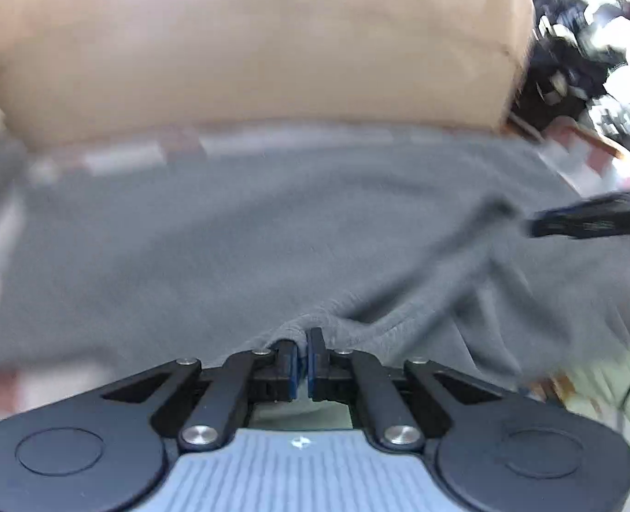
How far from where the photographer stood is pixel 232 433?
66 millimetres

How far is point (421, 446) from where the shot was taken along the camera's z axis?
0.061m

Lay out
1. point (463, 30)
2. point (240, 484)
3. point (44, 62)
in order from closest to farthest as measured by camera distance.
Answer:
point (240, 484)
point (44, 62)
point (463, 30)

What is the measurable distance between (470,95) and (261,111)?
461 mm

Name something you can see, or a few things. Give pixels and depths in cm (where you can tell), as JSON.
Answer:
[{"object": "grey fleece garment", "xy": [203, 247]}, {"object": "large beige cushion", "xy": [249, 48], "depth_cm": 48.2}]

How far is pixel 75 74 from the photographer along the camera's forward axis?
1.300 ft

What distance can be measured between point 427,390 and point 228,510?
59 millimetres

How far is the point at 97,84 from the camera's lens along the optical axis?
0.424 metres

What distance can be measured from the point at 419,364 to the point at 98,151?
61.0 cm

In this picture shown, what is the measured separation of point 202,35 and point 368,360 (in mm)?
546

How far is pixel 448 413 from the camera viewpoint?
69mm

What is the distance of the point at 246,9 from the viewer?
0.437 meters

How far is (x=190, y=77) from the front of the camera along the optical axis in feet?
1.578

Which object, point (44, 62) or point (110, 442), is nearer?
point (110, 442)

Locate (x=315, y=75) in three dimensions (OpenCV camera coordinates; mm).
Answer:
(4, -317, 546)

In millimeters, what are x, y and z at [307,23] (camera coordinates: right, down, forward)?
(-7, -391, 480)

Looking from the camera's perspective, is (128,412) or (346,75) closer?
(128,412)

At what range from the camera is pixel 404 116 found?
0.646 meters
